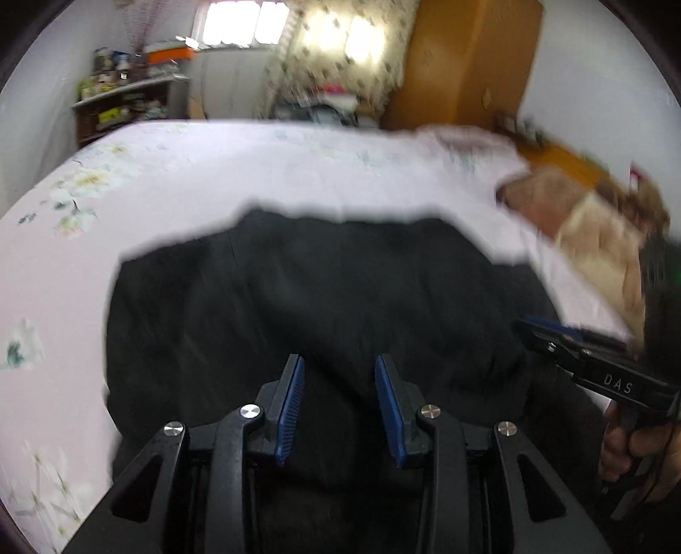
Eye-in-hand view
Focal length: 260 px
I'd like to know the distance between the point at column 126, row 207 and the point at column 238, row 416.
1: 9.9 centimetres 2: 5.1 centimetres 3: 19.4 centimetres 4: 38.0 centimetres
4: 38.0 centimetres
How far into the scene is the point at column 121, row 315, counting from the camera?
1: 7.6 centimetres 2: 61.2 centimetres 3: 15.2 centimetres 4: 30.5 centimetres
3: 15.2 centimetres
distance camera the point at column 126, row 207
1: 27.6 centimetres 2: 50.0 centimetres
1: 27.6 centimetres
depth from camera for the point at column 117, row 217
1: 6.0 centimetres 2: 25.7 centimetres 3: 2.9 centimetres 4: 12.4 centimetres
2: 25.7 centimetres
Depth estimate for the point at column 185, row 408, please.
1: 12.2 centimetres 2: 7.4 centimetres
1: 12.2 centimetres
is the camera less than 100 centimetres away from the point at column 327, row 178
1: No 2: Yes
2: Yes
What distance separates the point at column 349, row 103 from the camera?
1: 130.6 centimetres 2: 237.4 centimetres 3: 71.8 centimetres 4: 39.5 centimetres
1: 130.6 centimetres
If I'm looking through this camera, how far away is the point at column 238, row 416?
1: 4.4 centimetres 2: 1.6 centimetres 3: 7.2 centimetres 4: 2.7 centimetres
3: 7.2 centimetres
